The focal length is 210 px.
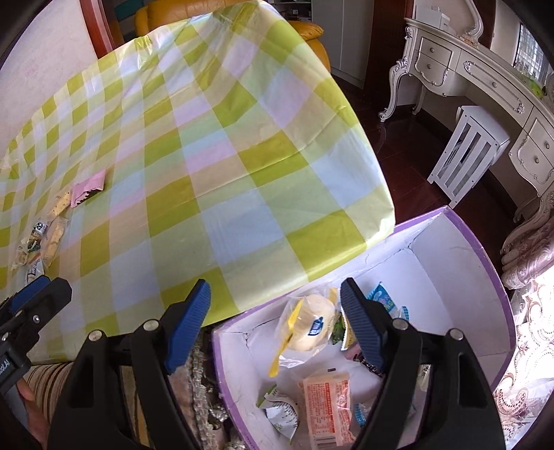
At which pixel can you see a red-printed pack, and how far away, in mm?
(327, 402), 163 mm

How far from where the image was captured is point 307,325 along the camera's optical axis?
0.18m

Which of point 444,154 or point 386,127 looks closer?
point 444,154

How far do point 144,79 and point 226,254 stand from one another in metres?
0.46

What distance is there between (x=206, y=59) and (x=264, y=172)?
0.919 feet

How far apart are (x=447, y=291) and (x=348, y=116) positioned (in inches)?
11.12

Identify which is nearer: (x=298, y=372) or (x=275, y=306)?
(x=275, y=306)

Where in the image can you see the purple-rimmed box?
(460, 305)

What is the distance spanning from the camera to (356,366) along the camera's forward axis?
8.33 inches

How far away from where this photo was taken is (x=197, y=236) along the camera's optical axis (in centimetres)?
17.2

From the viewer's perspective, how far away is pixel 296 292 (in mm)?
183

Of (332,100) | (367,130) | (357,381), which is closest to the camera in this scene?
(332,100)

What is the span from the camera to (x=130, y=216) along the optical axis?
0.19m

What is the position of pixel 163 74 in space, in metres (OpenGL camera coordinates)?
(-0.232, 0.318, -0.311)

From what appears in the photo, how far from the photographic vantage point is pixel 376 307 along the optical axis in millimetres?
82

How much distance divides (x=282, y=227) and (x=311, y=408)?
0.19 metres

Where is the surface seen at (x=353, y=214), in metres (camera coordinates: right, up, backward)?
(0.065, 0.012, -0.172)

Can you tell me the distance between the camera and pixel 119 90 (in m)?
0.33

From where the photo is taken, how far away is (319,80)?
0.557 feet
